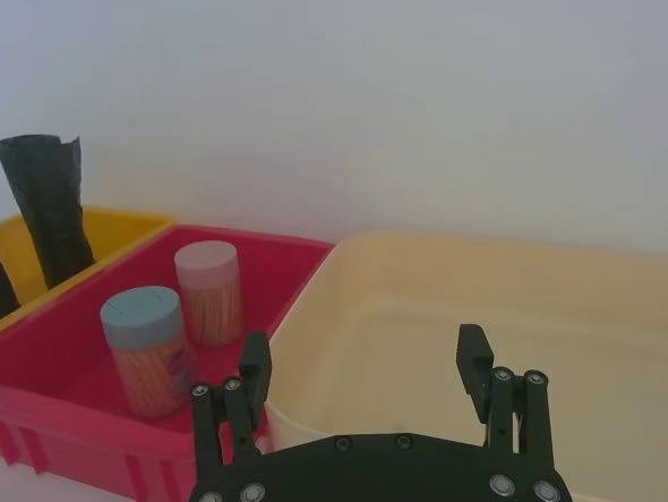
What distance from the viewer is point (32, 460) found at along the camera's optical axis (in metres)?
0.265

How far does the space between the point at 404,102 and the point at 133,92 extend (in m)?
0.280

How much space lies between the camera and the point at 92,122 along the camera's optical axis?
0.494 metres

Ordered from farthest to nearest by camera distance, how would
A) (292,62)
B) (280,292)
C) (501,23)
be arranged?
(280,292) > (292,62) > (501,23)

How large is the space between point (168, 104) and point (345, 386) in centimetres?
32.3

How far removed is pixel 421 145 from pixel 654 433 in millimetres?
272

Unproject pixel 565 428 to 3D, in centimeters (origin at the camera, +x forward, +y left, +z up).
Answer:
(30.0, -16.1, -12.4)

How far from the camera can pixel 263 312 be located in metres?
0.433

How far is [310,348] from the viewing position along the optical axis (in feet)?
1.115

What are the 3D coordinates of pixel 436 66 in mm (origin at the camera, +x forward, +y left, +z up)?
(351, -81, 146)

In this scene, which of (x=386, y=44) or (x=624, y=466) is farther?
(x=386, y=44)

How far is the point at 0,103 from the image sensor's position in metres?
0.516

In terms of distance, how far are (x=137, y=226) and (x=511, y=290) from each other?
38.3 cm

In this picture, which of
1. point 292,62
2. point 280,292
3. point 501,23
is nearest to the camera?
point 501,23

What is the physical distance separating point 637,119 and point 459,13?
0.518ft

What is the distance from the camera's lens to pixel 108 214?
1.598 feet

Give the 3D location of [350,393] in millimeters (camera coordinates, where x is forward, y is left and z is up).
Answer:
(345, -13, -111)

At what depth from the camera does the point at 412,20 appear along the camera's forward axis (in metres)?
0.342

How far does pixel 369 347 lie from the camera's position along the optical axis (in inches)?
15.46

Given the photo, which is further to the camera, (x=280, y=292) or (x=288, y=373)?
(x=280, y=292)

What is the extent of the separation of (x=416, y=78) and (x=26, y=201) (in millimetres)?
347

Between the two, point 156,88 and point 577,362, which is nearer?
point 577,362

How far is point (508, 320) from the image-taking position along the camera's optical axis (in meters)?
0.404
